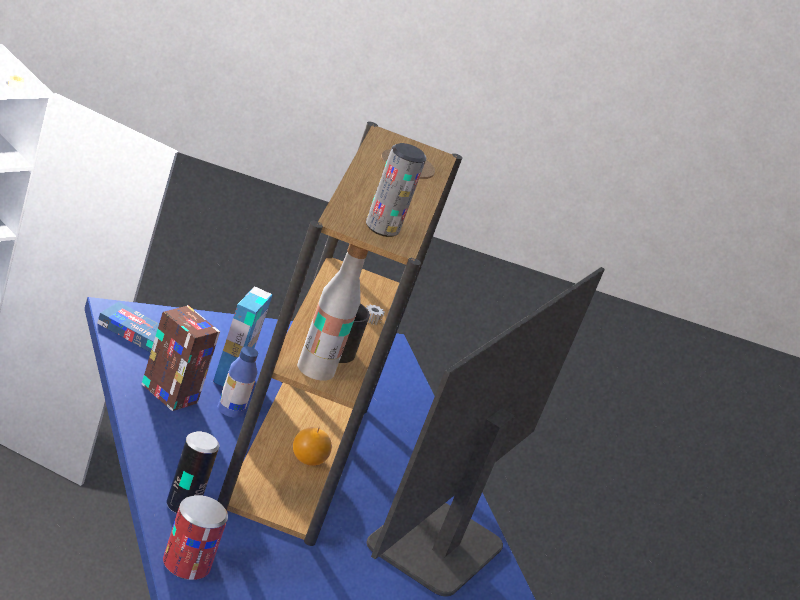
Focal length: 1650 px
How far away does the monitor seen at [475, 444] sit from the point where this was shot in m?
Answer:
2.62 meters.
How far away does the gear seen at [375, 314] sit from the point where this was shot in m?
Answer:
2.74 meters.
How far away does the bottle seen at [239, 383] sit from the point where this was shot in m?
Answer:
2.85 meters.
How far away does the spot at pixel [41, 431] sit from the point where this was shot in m?
Answer:
3.96 meters.
How far away does the spot at pixel [551, 110] sit from the point where this was shot in m?
Answer:
5.51 meters.
How far away does the spot at pixel [757, 431] sit from the point where this was shot in m?
Answer:
5.30 meters.
So how far away from us is the can seen at [195, 537] in this picture in m?
Answer:
2.44 meters.
